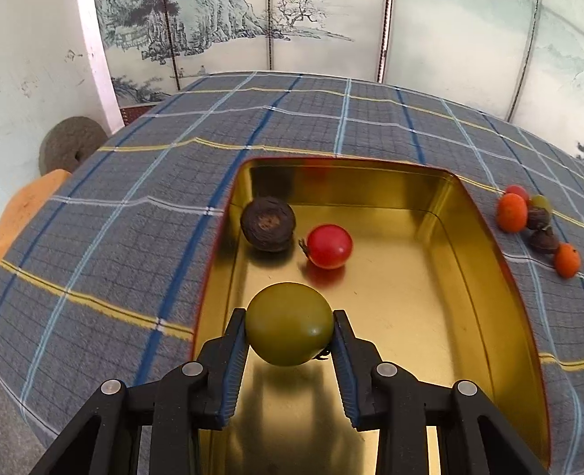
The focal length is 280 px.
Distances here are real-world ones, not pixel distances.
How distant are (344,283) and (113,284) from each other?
0.578ft

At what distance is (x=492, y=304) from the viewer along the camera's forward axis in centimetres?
14.5

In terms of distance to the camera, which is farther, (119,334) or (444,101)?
(444,101)

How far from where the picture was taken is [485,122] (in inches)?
16.98

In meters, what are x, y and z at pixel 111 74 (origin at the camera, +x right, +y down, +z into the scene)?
(-1.039, -0.952, 1.134)

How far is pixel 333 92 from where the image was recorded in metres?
0.45

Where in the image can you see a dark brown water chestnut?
(269, 224)

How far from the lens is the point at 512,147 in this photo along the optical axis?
0.37 metres

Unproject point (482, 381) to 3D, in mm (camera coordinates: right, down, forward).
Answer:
(127, 94, 132)

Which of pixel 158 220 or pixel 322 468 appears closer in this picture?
pixel 322 468

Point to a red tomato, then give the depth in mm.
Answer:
(329, 246), 177 mm

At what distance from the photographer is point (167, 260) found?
0.20m

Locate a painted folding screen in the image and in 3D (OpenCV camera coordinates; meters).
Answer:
(287, 8), at (-0.014, -0.871, 0.783)

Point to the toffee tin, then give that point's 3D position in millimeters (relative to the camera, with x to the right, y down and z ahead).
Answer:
[444,282], at (116, 34, 185)

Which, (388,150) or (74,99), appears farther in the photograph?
(74,99)

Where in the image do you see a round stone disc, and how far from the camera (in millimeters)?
(69,145), 1035 millimeters

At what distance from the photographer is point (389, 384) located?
0.07m

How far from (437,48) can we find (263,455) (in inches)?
39.59

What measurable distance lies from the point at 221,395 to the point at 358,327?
0.12 m

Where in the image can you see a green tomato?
(289,323)

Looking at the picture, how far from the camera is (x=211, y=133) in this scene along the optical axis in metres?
0.33

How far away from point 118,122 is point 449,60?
5.722 ft

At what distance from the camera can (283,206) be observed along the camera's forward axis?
0.20 meters
